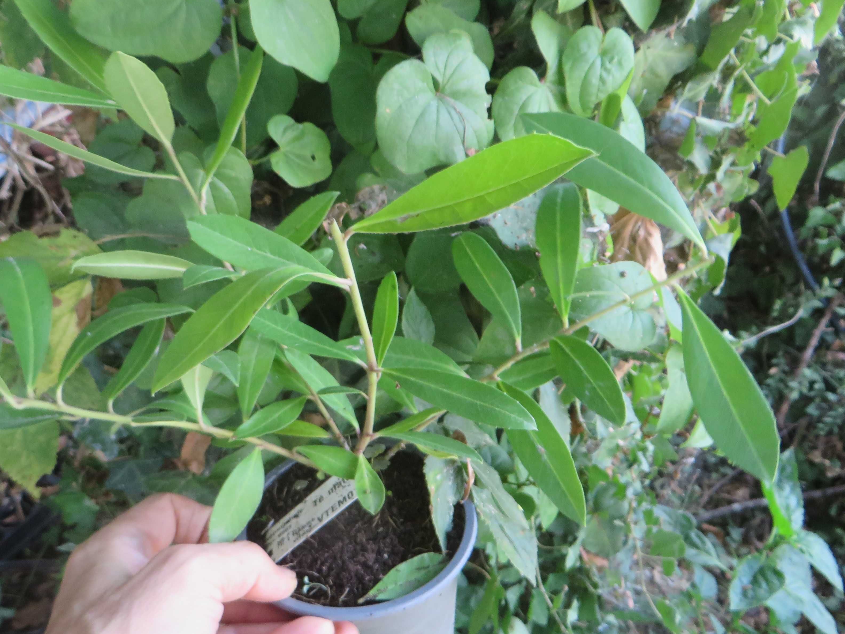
The white plastic label stake appears at a camera distance of 35 centimetres.
